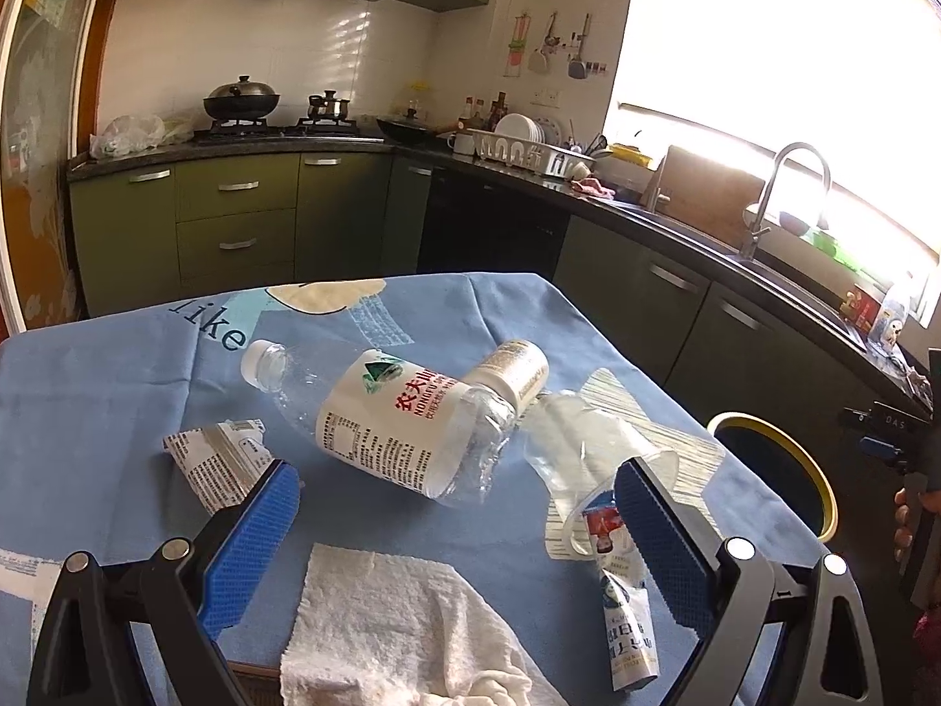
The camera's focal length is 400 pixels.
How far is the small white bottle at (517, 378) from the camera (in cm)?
28.4
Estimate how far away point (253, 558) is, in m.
0.076
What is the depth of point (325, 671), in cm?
10.6
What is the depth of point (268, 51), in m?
1.277
